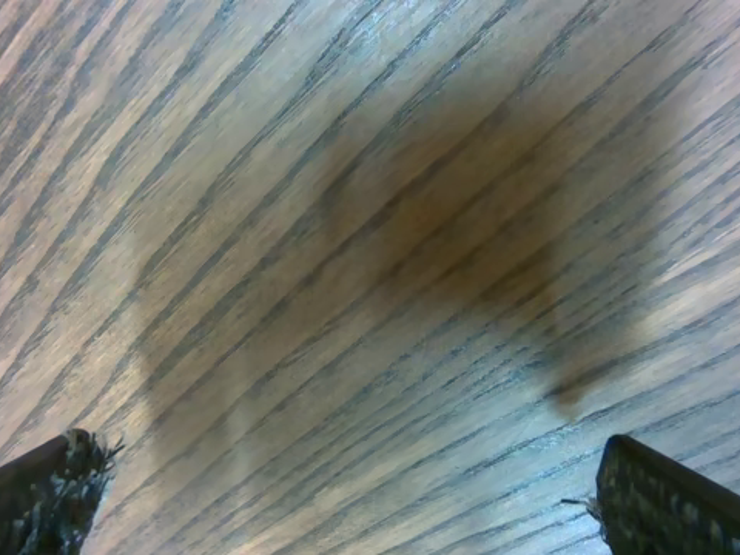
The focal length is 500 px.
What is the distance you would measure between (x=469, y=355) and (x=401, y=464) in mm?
33

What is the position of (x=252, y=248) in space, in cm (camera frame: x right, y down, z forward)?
(-2.6, -0.6, 11.0)

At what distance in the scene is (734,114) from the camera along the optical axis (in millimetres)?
91

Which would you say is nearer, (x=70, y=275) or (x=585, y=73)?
(x=585, y=73)

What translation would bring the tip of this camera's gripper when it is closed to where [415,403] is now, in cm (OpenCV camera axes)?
(1.3, -0.5, 2.1)

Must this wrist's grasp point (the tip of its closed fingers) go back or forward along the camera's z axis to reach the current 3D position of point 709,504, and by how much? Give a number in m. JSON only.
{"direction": "back", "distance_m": 0.025}

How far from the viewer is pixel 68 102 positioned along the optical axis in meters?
0.105

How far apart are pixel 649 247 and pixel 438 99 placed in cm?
5.1

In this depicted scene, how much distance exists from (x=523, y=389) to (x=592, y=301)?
2.4cm

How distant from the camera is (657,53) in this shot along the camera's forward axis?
0.089m

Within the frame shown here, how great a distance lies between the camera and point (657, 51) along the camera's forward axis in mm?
89

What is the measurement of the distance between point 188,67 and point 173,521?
0.117 m

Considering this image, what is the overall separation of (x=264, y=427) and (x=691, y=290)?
0.326 ft

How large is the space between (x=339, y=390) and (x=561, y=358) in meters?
0.050

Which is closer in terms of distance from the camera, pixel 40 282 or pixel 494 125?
pixel 494 125

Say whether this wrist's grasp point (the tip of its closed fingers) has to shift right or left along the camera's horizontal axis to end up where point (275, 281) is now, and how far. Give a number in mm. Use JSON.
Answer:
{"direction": "left", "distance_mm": 19}

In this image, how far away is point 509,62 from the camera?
0.304 ft

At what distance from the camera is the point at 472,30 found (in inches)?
3.61

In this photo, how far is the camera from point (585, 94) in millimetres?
93

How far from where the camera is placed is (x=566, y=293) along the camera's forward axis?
10.4 cm

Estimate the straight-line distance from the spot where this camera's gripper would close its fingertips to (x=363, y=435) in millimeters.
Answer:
26

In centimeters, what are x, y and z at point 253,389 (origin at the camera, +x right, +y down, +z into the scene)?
(-2.8, 2.7, 12.0)

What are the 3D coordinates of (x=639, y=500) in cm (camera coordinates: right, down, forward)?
(4.5, 3.7, 8.5)

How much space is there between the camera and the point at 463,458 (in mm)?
119

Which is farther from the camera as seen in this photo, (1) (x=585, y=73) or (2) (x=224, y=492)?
(2) (x=224, y=492)
